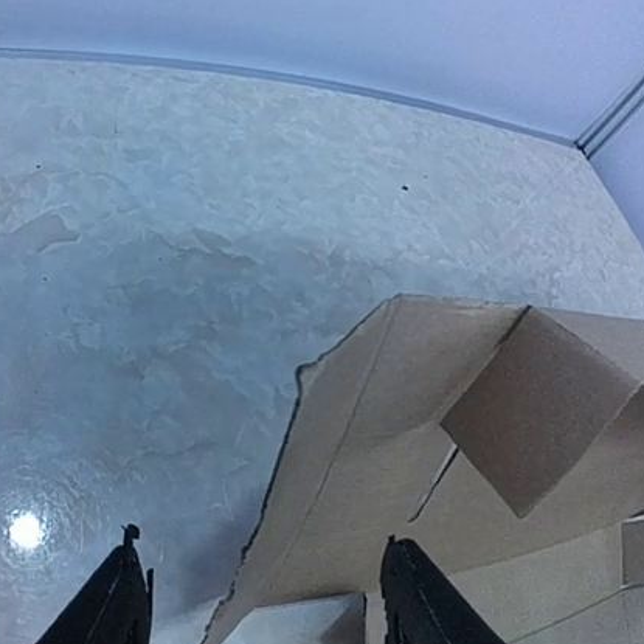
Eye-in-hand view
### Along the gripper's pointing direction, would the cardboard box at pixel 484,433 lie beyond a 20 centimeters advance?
No

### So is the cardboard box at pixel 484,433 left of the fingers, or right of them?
Right

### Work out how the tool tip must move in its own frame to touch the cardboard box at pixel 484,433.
8.0 centimeters right, then 3.6 centimeters down, then 7.7 centimeters forward

